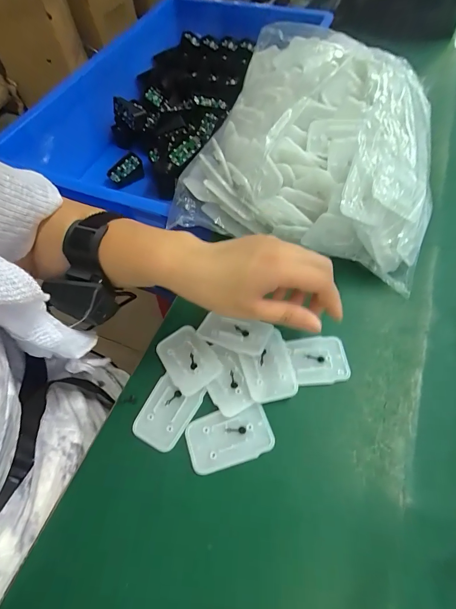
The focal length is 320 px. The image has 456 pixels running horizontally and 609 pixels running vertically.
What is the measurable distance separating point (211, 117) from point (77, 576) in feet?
2.183

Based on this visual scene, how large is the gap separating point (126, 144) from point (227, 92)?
227 mm

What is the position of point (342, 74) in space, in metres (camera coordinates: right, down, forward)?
(0.117, -0.233, 0.328)

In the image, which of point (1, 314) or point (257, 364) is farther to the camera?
point (257, 364)

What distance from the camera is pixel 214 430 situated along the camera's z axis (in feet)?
0.900

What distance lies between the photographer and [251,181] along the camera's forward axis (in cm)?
34.3

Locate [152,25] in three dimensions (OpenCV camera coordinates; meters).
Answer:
(-0.154, -0.565, 0.656)

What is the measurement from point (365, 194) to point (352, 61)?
0.624 ft

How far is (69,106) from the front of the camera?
0.650 meters

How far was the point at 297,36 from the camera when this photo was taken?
1.321 ft

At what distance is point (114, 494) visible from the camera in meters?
0.384

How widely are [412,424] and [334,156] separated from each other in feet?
0.810

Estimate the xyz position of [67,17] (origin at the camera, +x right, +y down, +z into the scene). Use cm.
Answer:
(-78.4, -139.8, 157.5)

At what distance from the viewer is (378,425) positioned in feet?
0.865

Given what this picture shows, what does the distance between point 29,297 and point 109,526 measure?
0.317 metres

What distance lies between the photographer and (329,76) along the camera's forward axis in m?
0.338

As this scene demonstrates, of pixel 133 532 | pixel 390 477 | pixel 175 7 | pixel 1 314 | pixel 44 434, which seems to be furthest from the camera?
pixel 175 7

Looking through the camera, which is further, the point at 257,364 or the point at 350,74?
the point at 350,74

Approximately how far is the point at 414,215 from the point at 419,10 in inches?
25.65

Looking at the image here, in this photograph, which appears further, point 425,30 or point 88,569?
point 425,30

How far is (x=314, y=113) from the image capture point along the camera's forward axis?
13.36 inches

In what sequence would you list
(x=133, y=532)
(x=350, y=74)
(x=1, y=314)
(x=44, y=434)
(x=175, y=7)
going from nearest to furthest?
(x=1, y=314) < (x=44, y=434) < (x=350, y=74) < (x=133, y=532) < (x=175, y=7)

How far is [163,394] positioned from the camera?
0.960ft
